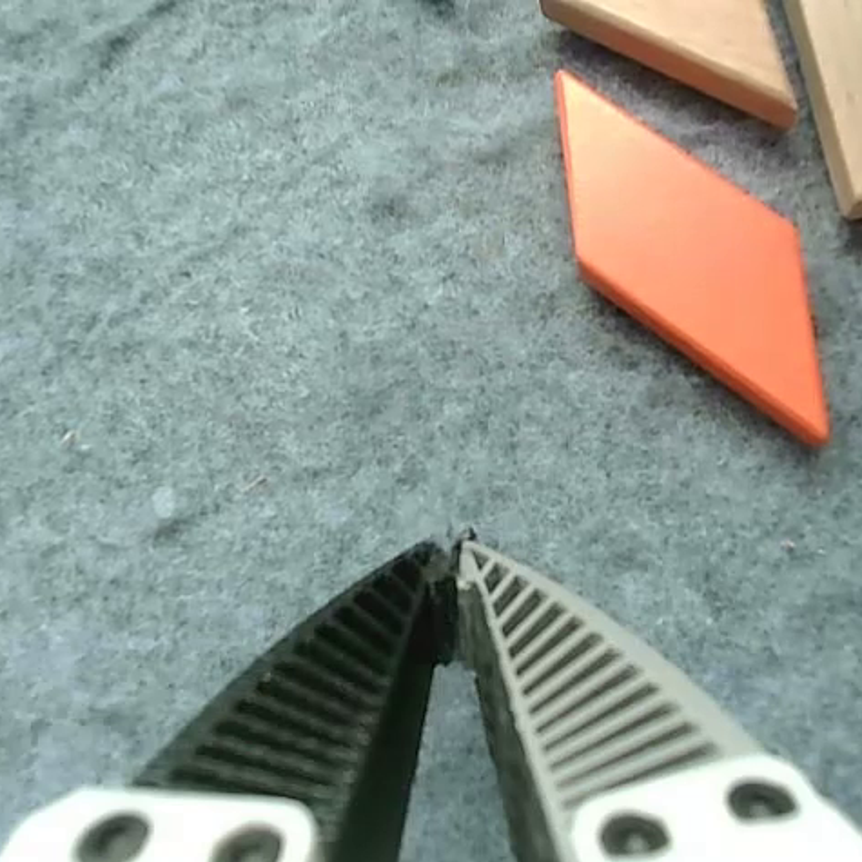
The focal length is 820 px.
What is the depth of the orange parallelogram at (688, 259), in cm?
12.8
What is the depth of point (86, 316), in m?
0.159
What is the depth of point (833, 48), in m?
0.130
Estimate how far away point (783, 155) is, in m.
0.139
